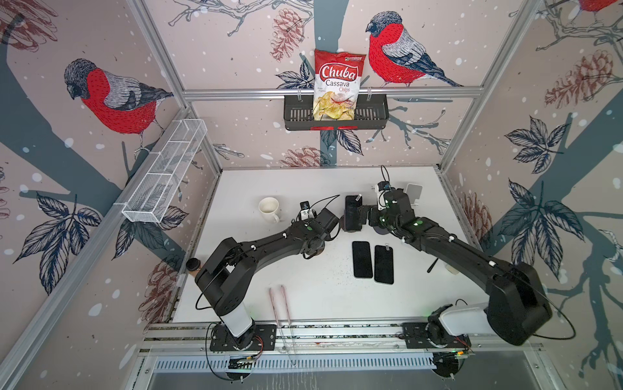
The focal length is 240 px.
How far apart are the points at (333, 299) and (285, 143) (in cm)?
73.4
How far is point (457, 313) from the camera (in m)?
0.592
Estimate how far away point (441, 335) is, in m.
0.656
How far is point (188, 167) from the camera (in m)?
0.813
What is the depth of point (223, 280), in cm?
45.5
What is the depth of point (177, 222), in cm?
94.3
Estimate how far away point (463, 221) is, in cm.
107.1
